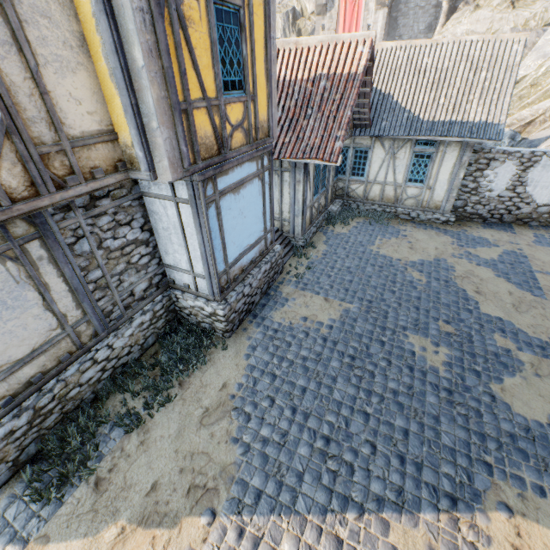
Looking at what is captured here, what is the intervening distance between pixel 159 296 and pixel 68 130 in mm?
3959

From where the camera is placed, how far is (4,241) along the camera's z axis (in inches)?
156

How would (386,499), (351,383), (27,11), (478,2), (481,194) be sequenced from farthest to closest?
1. (478,2)
2. (481,194)
3. (351,383)
4. (386,499)
5. (27,11)

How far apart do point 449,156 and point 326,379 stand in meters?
10.2

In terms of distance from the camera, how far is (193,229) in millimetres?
5688

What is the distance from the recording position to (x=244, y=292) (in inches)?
281

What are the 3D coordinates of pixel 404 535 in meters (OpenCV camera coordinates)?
(1.85, 3.73, 3.94)

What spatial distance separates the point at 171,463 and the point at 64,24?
6626 mm

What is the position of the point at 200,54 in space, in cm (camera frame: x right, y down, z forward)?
(-121, -358, 446)

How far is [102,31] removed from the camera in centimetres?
354

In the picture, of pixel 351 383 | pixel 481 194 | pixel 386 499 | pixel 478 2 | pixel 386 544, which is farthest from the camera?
pixel 478 2

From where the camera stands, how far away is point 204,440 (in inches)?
198

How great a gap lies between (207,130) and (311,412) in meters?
5.70

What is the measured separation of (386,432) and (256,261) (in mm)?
5010

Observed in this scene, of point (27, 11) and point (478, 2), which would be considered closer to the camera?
point (27, 11)

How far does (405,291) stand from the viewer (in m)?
8.37

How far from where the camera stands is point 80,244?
4.91 m

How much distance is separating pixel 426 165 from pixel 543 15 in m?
30.5

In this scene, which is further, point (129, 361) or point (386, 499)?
point (129, 361)

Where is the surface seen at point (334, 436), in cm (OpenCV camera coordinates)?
(110, 296, 505)

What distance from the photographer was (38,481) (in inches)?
177

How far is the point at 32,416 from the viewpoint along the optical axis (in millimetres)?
4668

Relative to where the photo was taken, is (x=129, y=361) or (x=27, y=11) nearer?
(x=27, y=11)
